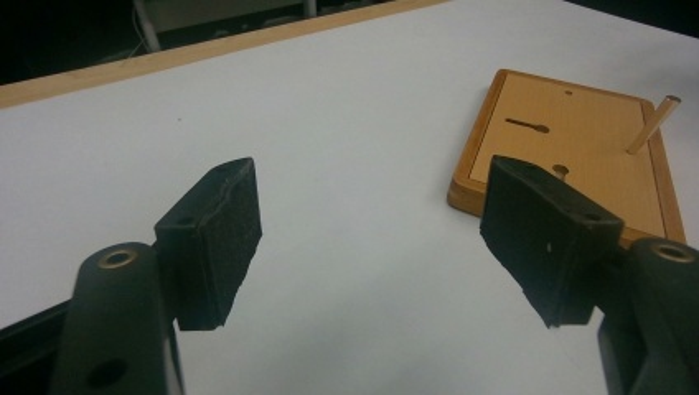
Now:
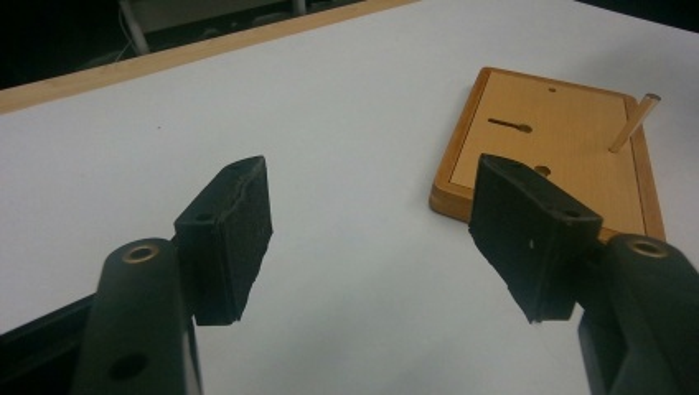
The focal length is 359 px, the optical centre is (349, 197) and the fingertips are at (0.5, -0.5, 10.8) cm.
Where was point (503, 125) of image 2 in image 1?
[520, 125]
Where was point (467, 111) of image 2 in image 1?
[484, 110]
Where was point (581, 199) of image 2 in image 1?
[600, 202]
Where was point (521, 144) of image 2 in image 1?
[539, 143]
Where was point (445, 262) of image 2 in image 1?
[463, 258]
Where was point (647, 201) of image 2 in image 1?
[665, 202]
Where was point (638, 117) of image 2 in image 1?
[656, 121]
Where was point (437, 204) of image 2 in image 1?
[456, 200]
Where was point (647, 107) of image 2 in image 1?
[665, 111]
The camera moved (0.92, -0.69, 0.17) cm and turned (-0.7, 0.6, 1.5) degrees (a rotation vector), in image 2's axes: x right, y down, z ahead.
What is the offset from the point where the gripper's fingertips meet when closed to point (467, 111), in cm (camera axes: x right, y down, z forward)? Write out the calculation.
Same point in image 1: (484, 110)
Lens distortion: small
Corrected for the turn = (484, 110) rotated by (0.7, -0.6, -1.5) degrees = (478, 102)
Parallax in x = 478 − 467 = 11 px
Pixels from centre = 478 − 349 = 129 px
Depth = (focal length × move right − pixels from centre × move ahead) / parallax = (359 × 0.92 − 129 × 0.17) / 11 = (330.28 − 21.93) / 11 = 308.35 / 11 = 28.0 cm
Right of the camera = (x − centre x) × depth / focal length = (467 − 349) × 28.0 / 359 = 9.2 cm
Down from the camera = (y − centre y) × depth / focal length = (111 − 197) × 28.0 / 359 = -6.7 cm
From the fingertips = (right, down, depth) − fingertips = (9.2, -6.7, 28.0) − (0.5, -0.5, 10.8) = (8.7, -6.2, 17.2) cm
Would closing now pinch that exact spot? no
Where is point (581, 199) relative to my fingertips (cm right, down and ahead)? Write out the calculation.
Same point in image 1: (600, 202)
Lens distortion: small, but the shift is too small to rely on once the turn is undone
Estimated depth ≈ 21.0 cm
Right of the camera = (x − centre x) × depth / focal length = (581 − 349) × 21.0 / 359 = 13.6 cm
Down from the camera = (y − centre y) × depth / focal length = (199 − 197) × 21.0 / 359 = 0.1 cm
From the fingertips = (right, down, depth) − fingertips = (13.6, 0.1, 21.0) − (0.5, -0.5, 10.8) = (13.1, 0.6, 10.2) cm
Would closing now pinch that exact spot? no
